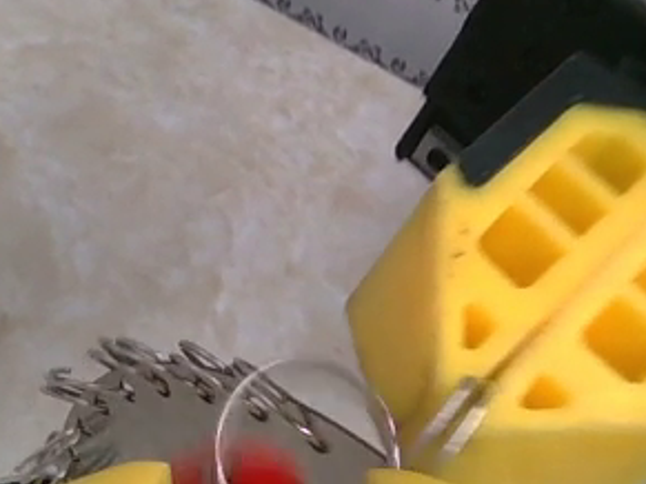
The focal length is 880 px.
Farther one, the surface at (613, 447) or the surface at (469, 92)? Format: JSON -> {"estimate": "surface at (469, 92)"}
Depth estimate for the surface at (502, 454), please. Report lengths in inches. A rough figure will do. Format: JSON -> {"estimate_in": 4}
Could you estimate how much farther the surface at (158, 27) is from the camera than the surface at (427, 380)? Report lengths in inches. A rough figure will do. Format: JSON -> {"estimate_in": 21}
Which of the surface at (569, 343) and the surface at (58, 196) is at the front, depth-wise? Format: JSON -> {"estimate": "surface at (569, 343)"}
